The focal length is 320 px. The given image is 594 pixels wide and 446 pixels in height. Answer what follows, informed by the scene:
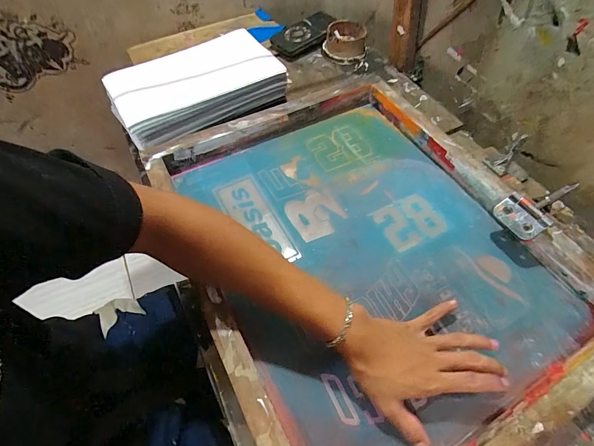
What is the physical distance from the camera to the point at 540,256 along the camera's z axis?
44.4 centimetres

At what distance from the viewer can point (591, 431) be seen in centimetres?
33.8

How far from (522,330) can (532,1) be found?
0.469 meters

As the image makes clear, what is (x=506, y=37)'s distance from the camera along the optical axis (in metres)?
0.525

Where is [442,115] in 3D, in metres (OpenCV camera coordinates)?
(0.279, -0.206, 0.620)

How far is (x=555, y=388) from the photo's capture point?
0.327m

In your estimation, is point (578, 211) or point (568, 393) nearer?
point (568, 393)

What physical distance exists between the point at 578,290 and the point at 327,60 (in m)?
0.611

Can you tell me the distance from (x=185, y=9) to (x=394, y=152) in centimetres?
67.1

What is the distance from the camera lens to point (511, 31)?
0.514m

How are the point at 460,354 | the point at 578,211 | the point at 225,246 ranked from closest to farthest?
the point at 225,246 < the point at 460,354 < the point at 578,211

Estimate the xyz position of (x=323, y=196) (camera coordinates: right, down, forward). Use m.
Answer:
(0.041, -0.041, 0.503)

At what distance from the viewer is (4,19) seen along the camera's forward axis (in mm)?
679

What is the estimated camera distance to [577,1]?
42.5cm

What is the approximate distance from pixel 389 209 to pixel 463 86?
1.105 ft

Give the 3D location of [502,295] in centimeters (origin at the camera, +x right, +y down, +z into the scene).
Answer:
(26.9, 9.4, 42.1)

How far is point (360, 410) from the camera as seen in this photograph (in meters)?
0.343

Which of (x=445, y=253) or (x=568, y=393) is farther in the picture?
(x=445, y=253)

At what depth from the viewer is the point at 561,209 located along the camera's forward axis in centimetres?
50.5

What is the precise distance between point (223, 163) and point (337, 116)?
0.773 ft

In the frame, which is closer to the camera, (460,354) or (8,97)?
(460,354)

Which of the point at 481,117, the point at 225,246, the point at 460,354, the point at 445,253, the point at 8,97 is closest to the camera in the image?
the point at 225,246

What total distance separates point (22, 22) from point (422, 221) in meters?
0.913
